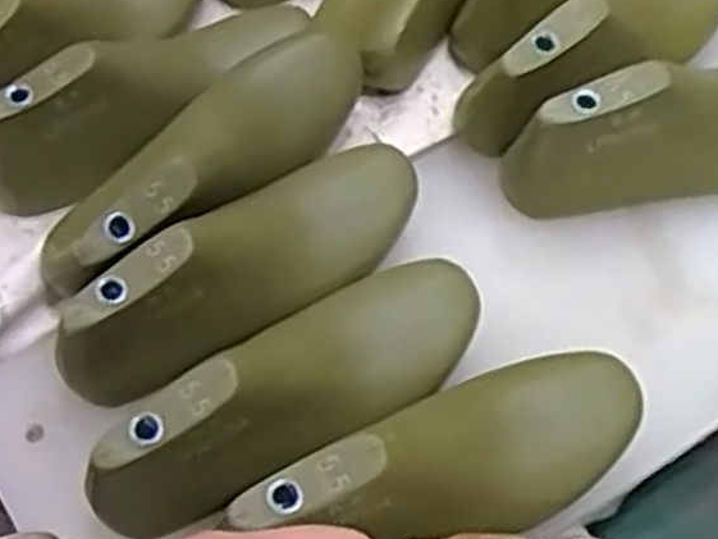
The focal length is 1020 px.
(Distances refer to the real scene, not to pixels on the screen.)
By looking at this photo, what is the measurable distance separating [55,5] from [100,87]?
7.9cm

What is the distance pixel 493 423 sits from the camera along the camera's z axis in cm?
51.9

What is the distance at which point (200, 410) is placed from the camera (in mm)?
460

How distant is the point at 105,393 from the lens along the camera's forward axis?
52.8 centimetres

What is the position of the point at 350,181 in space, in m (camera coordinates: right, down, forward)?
(-0.006, -0.051, 0.592)

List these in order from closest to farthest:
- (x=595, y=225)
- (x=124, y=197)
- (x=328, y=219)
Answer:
(x=124, y=197), (x=328, y=219), (x=595, y=225)

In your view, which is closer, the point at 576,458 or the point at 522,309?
the point at 576,458

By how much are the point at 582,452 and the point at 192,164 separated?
247 millimetres

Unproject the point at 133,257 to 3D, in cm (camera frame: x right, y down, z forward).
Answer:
(-11.3, -0.6, 49.9)

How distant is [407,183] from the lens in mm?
601

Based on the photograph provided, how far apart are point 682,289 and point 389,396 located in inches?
7.99

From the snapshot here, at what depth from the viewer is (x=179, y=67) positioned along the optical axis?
1.963ft

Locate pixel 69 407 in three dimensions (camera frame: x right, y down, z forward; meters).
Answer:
(-0.162, 0.078, 0.556)

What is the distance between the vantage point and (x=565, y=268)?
625 millimetres

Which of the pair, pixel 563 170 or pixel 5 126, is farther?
pixel 563 170

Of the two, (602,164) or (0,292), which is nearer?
(0,292)

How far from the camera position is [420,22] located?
662 millimetres

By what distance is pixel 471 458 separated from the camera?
499mm

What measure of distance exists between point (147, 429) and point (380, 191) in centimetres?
20.9

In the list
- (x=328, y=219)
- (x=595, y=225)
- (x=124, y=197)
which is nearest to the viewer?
(x=124, y=197)

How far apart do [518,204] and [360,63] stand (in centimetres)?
13.1

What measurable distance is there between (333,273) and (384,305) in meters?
0.037

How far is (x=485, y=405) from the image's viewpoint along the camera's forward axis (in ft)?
1.721
